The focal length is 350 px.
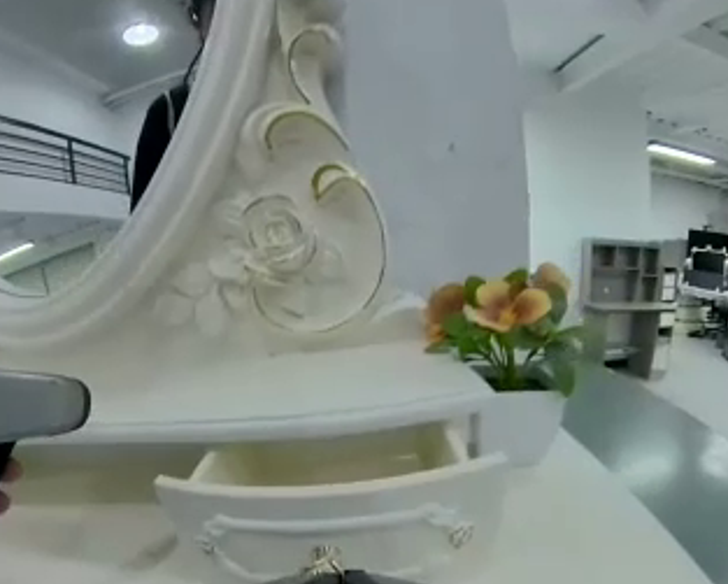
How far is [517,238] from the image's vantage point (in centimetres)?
33.2

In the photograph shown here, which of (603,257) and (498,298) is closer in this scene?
(498,298)

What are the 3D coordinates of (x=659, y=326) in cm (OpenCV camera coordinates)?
(281.1, 15.8, 286.0)

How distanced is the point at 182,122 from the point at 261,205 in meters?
0.096

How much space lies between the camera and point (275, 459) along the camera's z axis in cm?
19.0

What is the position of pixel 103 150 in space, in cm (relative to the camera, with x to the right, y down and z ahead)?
(-276.6, -172.6, 338.1)

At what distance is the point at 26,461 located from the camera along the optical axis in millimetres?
276

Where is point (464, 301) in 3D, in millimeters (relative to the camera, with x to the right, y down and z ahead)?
(75, 5, 265)

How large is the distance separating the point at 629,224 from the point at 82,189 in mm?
5649

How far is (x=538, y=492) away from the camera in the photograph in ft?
0.679

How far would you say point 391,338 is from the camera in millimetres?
293

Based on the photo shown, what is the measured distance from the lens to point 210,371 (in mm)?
269

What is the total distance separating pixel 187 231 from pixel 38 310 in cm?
18.1

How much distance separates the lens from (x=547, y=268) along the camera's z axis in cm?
25.9

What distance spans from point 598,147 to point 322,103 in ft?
12.242

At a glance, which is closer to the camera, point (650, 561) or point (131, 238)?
point (650, 561)

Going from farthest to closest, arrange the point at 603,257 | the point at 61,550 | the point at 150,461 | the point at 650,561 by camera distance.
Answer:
the point at 603,257, the point at 150,461, the point at 61,550, the point at 650,561

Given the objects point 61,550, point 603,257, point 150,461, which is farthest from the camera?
point 603,257

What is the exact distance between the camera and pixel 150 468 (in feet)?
0.891

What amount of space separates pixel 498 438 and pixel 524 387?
0.135 ft

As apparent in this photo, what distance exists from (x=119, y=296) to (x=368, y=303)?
0.217 meters

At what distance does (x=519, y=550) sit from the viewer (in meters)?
0.158

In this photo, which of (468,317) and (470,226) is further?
(470,226)
